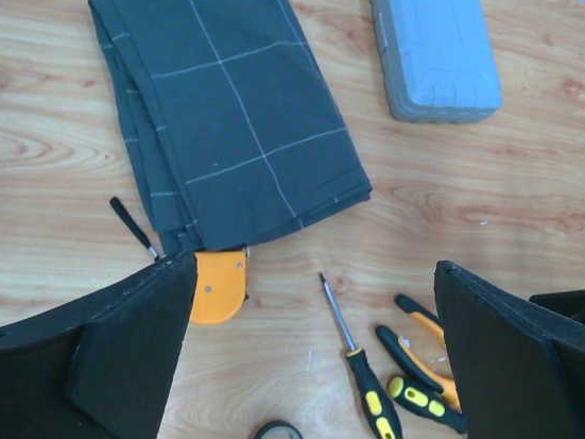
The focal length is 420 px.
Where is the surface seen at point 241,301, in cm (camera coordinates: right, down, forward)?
(-4.1, 6.6, 33.8)

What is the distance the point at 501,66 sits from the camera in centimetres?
49.5

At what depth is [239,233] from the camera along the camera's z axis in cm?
34.4

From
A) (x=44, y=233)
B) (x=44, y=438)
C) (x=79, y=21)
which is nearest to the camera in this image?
(x=44, y=438)

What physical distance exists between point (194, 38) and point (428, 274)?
31.4cm

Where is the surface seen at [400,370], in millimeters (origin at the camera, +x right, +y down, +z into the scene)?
(100, 138, 377)

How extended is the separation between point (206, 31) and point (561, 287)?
1.498ft

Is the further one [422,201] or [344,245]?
[422,201]

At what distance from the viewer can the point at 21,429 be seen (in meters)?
0.07

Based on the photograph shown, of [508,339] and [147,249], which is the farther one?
[147,249]

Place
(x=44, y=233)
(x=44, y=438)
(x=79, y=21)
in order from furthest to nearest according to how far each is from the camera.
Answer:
(x=79, y=21) > (x=44, y=233) > (x=44, y=438)

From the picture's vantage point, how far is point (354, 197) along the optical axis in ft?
1.24

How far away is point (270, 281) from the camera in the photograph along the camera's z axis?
0.37 m

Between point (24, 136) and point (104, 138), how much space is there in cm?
5.9

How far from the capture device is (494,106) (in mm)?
420

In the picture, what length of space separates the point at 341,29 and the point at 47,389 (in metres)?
0.45

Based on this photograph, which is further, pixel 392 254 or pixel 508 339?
pixel 392 254

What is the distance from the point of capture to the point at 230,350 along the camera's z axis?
1.140 ft

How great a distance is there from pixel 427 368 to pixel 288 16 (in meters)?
0.36

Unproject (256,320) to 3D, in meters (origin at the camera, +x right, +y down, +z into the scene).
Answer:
(-0.030, 0.086, 0.357)

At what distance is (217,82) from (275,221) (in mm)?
138

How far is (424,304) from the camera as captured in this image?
1.306 feet

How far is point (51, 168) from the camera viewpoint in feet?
1.13
